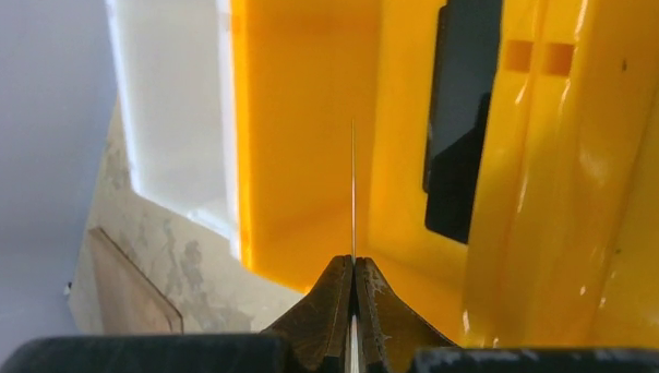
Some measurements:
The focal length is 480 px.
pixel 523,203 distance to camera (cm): 11.5
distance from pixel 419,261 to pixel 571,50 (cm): 15.6
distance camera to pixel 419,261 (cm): 23.9
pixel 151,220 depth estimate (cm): 50.7
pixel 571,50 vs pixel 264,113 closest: pixel 571,50
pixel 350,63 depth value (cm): 21.3
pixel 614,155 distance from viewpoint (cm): 13.6
